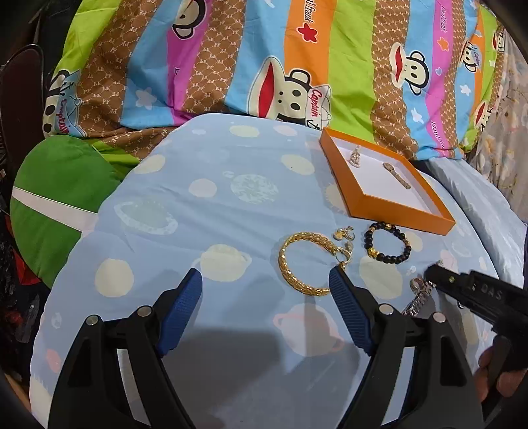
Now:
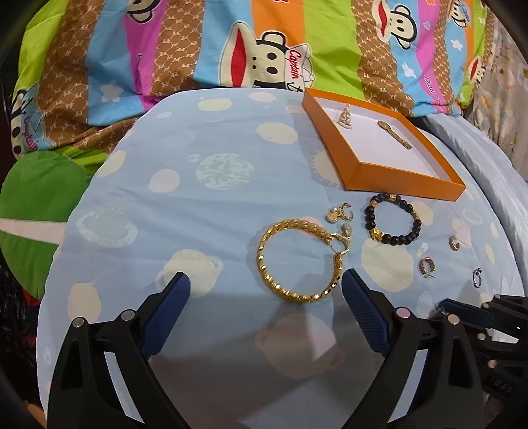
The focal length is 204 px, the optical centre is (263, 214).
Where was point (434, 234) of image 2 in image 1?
[422, 259]
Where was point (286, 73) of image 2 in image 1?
[307, 110]
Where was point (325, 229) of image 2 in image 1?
[332, 242]
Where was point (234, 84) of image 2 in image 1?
[260, 114]
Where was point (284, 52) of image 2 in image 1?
[307, 90]
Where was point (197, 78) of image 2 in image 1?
[227, 103]
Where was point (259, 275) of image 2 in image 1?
[280, 271]
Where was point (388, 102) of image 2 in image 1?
[395, 145]
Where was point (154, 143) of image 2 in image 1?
[192, 155]
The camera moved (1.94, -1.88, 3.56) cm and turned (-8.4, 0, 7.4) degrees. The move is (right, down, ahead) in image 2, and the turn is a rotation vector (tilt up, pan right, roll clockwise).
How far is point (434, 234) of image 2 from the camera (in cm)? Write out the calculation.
In image 1: (422, 259)
Lens distortion: too large to triangulate
Estimated depth ≈ 15.5 cm
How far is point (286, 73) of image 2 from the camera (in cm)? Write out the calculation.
In image 1: (307, 110)
Lens distortion: too large to triangulate
Estimated depth ≈ 35.9 cm
